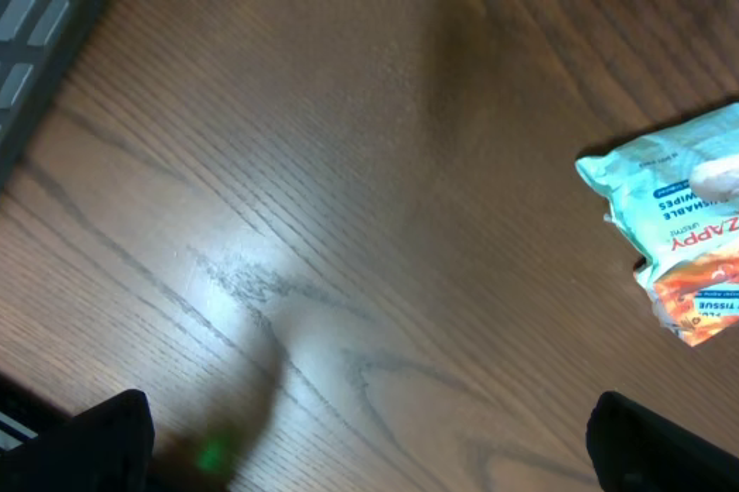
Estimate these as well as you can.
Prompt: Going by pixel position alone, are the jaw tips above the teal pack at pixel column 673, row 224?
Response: No.

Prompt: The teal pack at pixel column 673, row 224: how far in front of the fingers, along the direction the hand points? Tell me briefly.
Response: Around 6.1 in to go.

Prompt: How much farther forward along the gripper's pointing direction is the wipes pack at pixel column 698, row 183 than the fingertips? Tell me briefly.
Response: 6.4 in ahead.

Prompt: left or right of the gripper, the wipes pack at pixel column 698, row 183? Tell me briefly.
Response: Right, no doubt.

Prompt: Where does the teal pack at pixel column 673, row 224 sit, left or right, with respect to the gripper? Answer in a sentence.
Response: The answer is right.

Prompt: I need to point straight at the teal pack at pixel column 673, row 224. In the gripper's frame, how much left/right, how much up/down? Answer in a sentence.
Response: Shift 6.4 in to the right and 0.8 in down.

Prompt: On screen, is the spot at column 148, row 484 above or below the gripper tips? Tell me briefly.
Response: In the shot, the spot at column 148, row 484 is below the gripper tips.

